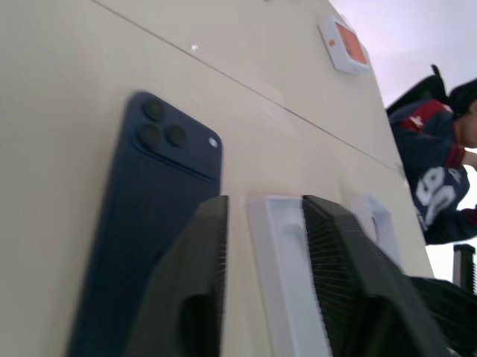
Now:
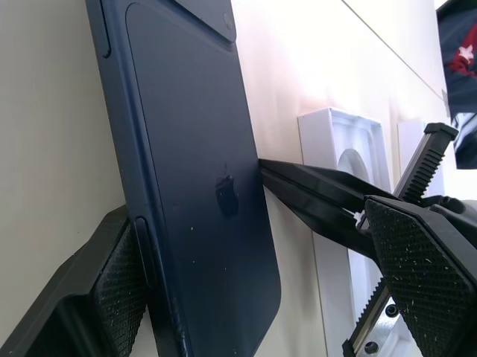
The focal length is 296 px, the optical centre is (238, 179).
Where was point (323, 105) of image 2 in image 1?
[275, 187]
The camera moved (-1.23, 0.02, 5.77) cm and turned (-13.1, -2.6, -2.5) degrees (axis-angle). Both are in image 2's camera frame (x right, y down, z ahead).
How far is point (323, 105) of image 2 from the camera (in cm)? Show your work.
Same point in image 1: (275, 187)
Lens distortion: small
Corrected for the turn = (275, 187) rotated by (13.1, 2.6, 2.5) degrees = (291, 120)
Shift in x = 291 - 323 = -32 px
Pixels from centre = 291 - 238 = 53 px
Depth = (focal length * move right - pixels from centre * move ahead) / shift = (296 * (-1.23) - 53 * 5.77) / (-32) = (-364.08 - 305.81) / (-32) = -669.89 / (-32) = 20.9 cm
